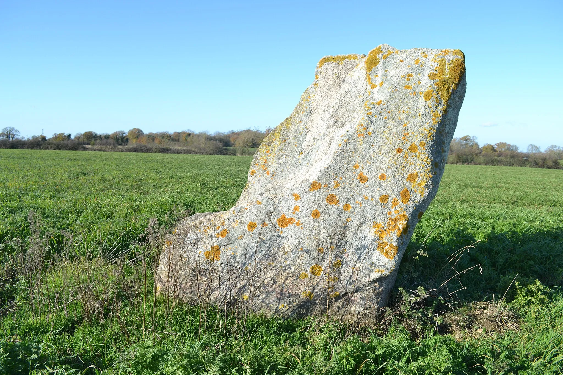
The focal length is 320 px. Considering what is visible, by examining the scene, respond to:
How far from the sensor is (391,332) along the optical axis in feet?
12.0

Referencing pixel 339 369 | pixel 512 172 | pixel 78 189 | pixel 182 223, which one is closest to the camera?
pixel 339 369

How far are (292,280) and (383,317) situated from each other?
4.04 ft

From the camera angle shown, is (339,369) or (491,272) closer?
(339,369)

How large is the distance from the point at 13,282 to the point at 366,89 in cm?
584

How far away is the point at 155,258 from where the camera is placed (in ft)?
15.9

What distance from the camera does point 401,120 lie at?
392 centimetres

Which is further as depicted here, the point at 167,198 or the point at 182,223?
the point at 167,198

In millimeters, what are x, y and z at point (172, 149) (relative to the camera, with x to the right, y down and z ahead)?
(-24738, -8757, 73562)

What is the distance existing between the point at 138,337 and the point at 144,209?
5728mm

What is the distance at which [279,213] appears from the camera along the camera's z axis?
400 cm

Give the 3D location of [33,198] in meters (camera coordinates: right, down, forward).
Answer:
(-8.03, 0.35, 10.47)

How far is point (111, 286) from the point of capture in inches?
157

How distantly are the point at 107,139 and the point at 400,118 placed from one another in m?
84.9

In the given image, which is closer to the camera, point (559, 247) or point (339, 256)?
point (339, 256)

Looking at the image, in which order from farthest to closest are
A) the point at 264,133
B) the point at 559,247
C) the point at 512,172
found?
1. the point at 264,133
2. the point at 512,172
3. the point at 559,247

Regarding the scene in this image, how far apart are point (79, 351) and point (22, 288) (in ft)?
6.12

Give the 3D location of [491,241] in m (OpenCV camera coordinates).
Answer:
(3.94, 1.02, 6.06)

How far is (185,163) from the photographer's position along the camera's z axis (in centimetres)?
3634

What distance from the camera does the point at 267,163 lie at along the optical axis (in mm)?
5020

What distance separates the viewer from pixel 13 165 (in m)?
23.5

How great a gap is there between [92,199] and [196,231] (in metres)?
7.40

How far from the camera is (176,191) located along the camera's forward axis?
1379 centimetres
